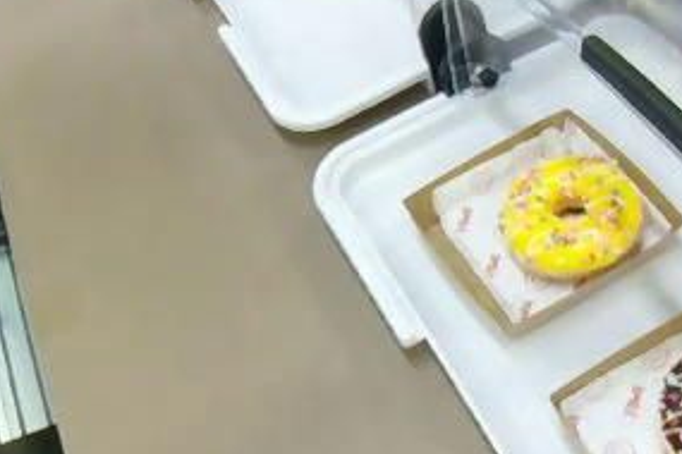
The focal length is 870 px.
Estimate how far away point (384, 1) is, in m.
0.748
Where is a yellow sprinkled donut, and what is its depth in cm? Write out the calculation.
Location: (573, 209)
Opposite edges: (501, 218), (640, 218)
Apparent size = 640 − 501 = 139 px
Real size ≈ 9.2 cm
Distance from the camera = focal length × real size / apparent size = 870 × 9.2 / 139 = 57.6 cm
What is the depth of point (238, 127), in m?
0.718
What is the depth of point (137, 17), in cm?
85.1
